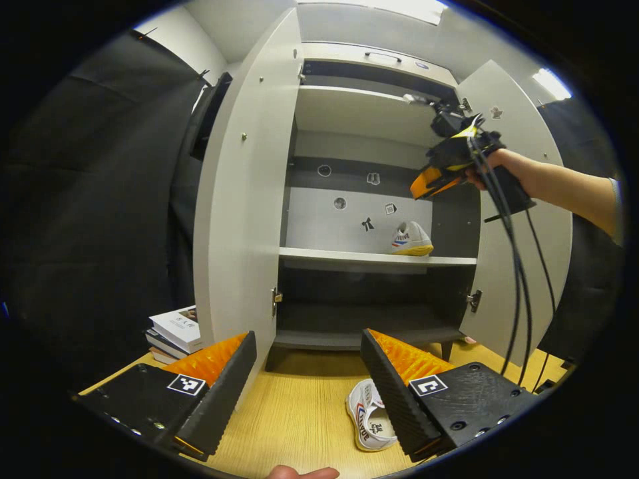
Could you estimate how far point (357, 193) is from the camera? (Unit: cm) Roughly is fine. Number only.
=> 60
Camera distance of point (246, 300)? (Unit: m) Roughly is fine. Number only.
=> 0.22
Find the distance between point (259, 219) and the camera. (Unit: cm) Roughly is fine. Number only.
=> 25
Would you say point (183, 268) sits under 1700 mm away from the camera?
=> Yes
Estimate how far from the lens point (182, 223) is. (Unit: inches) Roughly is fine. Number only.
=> 28
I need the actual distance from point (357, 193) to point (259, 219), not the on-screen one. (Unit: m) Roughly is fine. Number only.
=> 0.41
